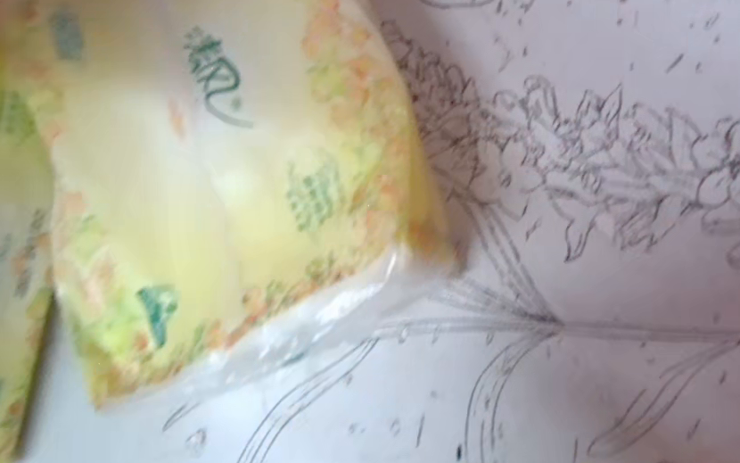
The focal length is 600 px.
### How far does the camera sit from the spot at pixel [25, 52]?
About 19.8cm from the camera.

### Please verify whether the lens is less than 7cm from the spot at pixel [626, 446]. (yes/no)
no

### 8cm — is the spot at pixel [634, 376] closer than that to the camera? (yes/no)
no

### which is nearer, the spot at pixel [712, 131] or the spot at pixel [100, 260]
The spot at pixel [712, 131] is nearer the lens.

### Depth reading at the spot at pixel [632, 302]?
14.7cm.

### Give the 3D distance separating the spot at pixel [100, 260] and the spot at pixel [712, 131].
Close to 16.7cm.

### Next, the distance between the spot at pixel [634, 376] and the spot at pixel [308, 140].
About 10.1cm apart.

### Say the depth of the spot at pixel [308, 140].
Close to 16.1cm.

